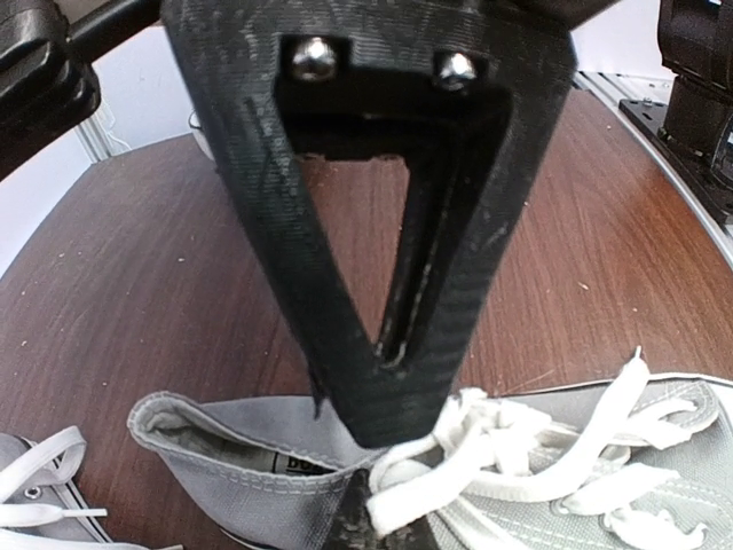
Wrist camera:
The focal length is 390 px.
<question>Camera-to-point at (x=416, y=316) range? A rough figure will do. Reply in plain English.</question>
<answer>It's roughly 7cm from the lens.</answer>
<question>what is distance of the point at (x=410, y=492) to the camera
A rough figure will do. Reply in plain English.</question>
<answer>7cm from the camera.</answer>
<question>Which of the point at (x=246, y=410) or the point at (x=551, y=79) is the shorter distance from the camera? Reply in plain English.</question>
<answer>Pretty sure it's the point at (x=551, y=79).</answer>
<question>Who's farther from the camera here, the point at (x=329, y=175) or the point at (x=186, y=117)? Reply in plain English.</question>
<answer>The point at (x=186, y=117) is deeper.</answer>
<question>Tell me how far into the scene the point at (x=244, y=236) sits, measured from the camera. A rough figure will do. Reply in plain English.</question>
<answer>The point at (x=244, y=236) sits about 27cm away.</answer>
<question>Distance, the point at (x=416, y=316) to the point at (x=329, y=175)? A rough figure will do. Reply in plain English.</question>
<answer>26cm</answer>
